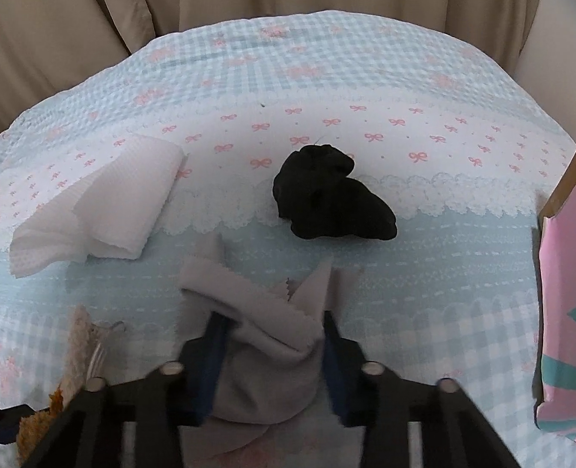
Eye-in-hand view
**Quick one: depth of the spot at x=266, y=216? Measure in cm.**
approximately 15.6cm

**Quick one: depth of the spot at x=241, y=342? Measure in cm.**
approximately 10.6cm

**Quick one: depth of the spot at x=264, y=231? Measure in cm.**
approximately 14.9cm

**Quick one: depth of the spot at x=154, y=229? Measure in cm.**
approximately 15.5cm

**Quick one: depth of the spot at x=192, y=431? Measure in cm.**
approximately 8.8cm

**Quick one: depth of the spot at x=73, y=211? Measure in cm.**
approximately 12.2cm

